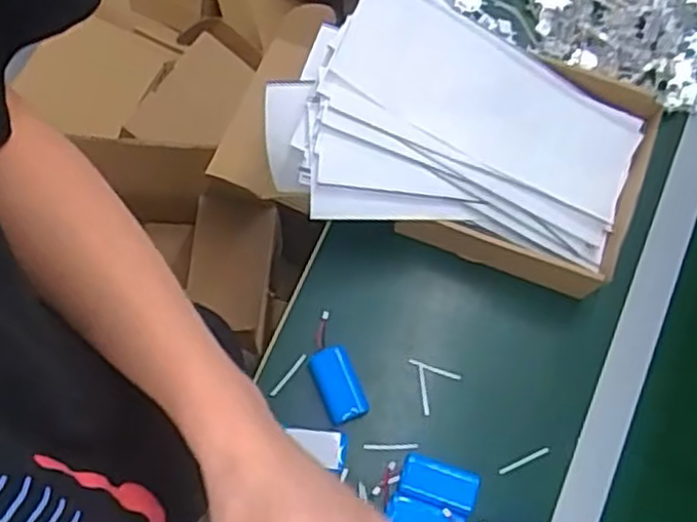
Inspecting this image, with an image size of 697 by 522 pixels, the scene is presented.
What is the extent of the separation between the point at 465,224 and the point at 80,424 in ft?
1.335

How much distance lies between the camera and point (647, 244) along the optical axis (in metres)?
0.735

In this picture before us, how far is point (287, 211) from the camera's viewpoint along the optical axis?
116.0 centimetres

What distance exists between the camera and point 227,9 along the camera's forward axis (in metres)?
1.192

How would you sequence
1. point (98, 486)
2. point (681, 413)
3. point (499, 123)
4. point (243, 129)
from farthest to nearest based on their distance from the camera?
1. point (243, 129)
2. point (681, 413)
3. point (499, 123)
4. point (98, 486)

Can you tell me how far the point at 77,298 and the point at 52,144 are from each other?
0.297 ft

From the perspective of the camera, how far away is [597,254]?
70.2 centimetres

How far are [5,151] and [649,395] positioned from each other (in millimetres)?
676

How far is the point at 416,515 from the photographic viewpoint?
0.652 metres

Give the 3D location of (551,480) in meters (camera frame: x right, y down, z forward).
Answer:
(0.182, 0.197, 0.669)

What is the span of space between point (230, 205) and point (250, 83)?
0.173m

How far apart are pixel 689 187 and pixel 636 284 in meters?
0.131

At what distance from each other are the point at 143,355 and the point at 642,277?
1.719 ft

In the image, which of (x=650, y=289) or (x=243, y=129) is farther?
(x=243, y=129)

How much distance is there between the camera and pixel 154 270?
401 millimetres

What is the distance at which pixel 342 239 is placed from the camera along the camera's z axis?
721mm

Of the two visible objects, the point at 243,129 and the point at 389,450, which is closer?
the point at 389,450

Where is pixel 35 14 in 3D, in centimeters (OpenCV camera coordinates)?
(-15.9, -12.5, 38.0)

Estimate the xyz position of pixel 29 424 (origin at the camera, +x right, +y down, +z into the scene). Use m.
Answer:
(-0.134, 0.068, 0.310)

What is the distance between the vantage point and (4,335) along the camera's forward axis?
0.303 meters

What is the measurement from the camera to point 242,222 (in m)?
0.989

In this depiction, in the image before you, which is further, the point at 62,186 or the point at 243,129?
the point at 243,129

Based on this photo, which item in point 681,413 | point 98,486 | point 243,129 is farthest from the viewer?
point 243,129
